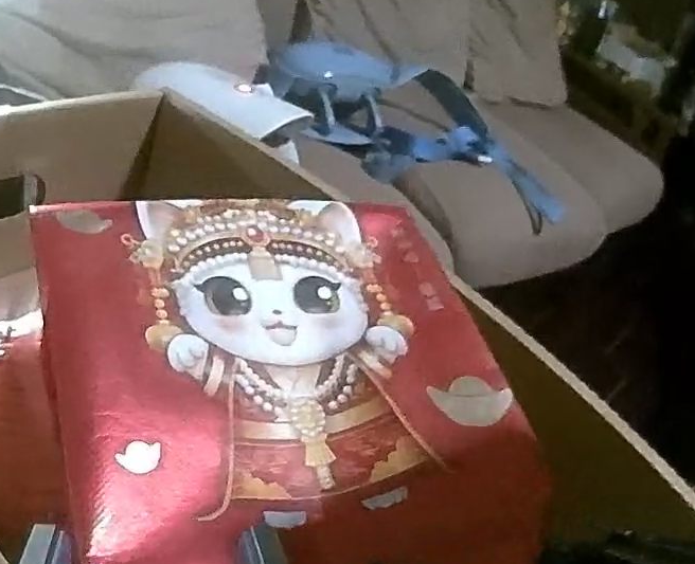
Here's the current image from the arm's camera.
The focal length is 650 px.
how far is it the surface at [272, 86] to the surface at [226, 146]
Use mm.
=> Around 632 mm.
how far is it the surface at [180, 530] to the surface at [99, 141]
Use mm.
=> Around 267 mm.
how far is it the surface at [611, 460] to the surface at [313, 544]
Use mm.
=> Around 158 mm.
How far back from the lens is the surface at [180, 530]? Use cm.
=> Around 15.0 cm.
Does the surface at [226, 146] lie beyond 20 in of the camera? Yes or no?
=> No.
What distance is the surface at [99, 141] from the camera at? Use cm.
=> Around 35.0 cm.
